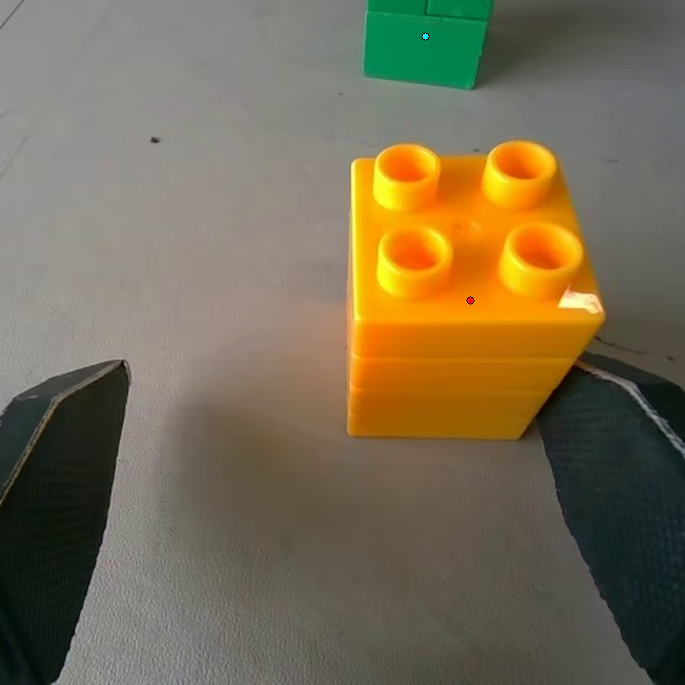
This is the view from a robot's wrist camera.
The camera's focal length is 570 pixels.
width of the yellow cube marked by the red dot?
Somewhere near 31mm.

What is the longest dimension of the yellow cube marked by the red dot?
I'd say 46mm.

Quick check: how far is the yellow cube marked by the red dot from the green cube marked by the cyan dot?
My estimate is 101mm.

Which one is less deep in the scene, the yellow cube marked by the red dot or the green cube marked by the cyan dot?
I'd say the yellow cube.

